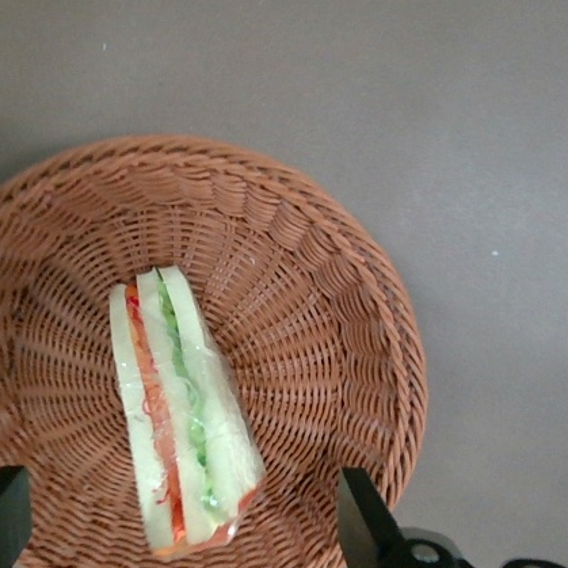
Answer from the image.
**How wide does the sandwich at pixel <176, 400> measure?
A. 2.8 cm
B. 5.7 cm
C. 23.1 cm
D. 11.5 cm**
B

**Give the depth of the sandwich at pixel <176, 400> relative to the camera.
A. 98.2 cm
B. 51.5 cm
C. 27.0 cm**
C

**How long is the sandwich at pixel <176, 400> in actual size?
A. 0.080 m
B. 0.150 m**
B

